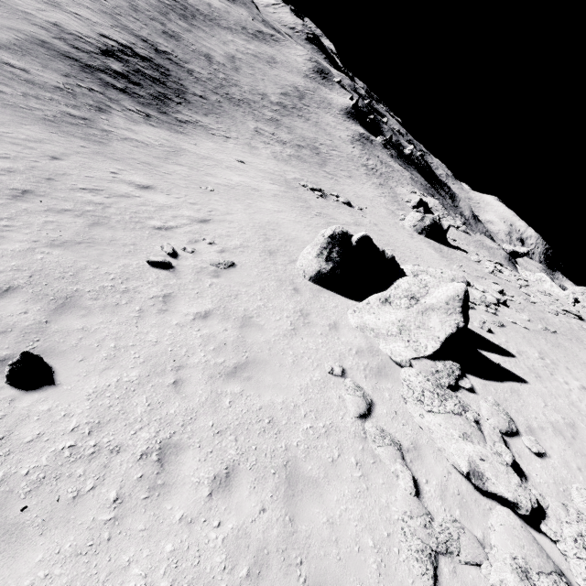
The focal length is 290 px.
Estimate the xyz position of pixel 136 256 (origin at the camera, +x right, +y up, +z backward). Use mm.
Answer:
(-4804, 1113, -9016)

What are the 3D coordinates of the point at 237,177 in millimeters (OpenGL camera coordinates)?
(-4136, 8647, -21875)

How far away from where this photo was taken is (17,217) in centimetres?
820

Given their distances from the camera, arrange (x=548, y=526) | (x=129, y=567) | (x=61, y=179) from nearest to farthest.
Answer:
1. (x=129, y=567)
2. (x=548, y=526)
3. (x=61, y=179)

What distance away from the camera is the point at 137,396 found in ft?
18.3

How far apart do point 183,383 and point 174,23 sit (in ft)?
254

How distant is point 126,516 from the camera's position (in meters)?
4.13

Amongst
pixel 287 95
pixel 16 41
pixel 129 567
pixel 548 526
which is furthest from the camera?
pixel 287 95

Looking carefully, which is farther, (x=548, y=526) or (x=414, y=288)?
(x=414, y=288)

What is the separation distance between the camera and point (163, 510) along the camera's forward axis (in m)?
4.33

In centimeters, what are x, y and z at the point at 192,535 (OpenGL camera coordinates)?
(-144, -348, -421)

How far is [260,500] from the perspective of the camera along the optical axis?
4852 mm

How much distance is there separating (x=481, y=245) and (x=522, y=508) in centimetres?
5301

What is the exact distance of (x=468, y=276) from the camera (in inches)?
848

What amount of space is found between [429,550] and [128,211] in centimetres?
1293

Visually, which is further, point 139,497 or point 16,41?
point 16,41

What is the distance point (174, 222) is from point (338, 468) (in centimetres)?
1057

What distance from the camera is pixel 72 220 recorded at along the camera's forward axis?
917 centimetres

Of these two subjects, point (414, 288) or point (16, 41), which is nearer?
point (414, 288)

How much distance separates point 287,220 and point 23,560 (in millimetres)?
16401

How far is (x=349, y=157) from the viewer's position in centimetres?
6106

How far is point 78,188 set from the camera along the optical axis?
1074 cm

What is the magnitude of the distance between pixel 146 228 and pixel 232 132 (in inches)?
1168
